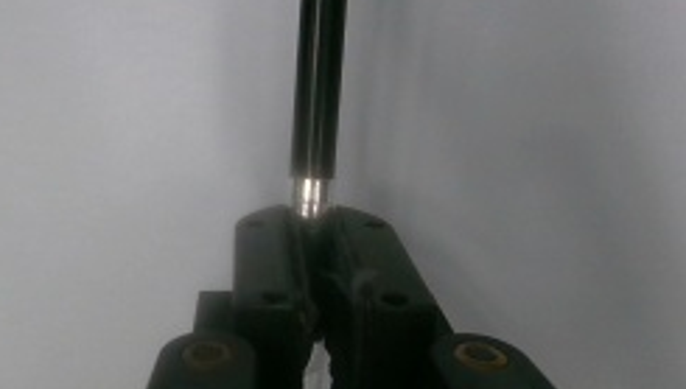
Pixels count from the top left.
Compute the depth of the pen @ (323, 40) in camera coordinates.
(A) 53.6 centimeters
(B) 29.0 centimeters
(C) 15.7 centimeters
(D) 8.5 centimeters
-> D
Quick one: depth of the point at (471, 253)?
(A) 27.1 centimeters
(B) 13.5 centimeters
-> B
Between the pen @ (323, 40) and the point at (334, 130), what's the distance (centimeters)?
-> 1.2 centimeters
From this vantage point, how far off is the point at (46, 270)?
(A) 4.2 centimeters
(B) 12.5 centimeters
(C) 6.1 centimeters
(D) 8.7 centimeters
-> B
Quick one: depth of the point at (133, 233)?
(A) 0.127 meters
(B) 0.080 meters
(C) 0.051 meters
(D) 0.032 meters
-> A
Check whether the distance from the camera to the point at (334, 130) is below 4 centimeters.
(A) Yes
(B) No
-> B
